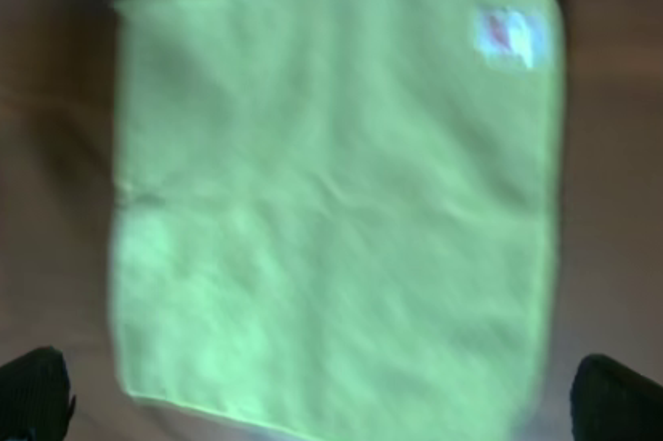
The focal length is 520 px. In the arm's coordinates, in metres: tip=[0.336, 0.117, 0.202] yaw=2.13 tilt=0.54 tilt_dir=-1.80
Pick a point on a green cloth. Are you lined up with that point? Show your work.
Green cloth: at (339, 146)
Spot straight below the gripper: (464, 242)
Error right in the picture ≈ -0.075 m
Error up in the picture ≈ 0.054 m
Picture right, in the arm's axes = (cos(yaw), sin(yaw)) = (cos(2.13), sin(2.13)) = (-0.531, 0.848)
Picture up, in the arm's axes = (-sin(yaw), cos(yaw)) = (-0.848, -0.531)
Move = error right × picture right + error up × picture up = -0.075 × (-0.531, 0.848) + 0.054 × (-0.848, -0.531) = (-0.006, -0.092) m
Target = tip + move = (0.336, 0.117) + (-0.006, -0.092) = (0.330, 0.025) m
Distance to move = √((-0.006)² + (-0.092)²) = 0.092 m
Lined up (within 0.02 m)? 0.092 ≥ 0.02, so no
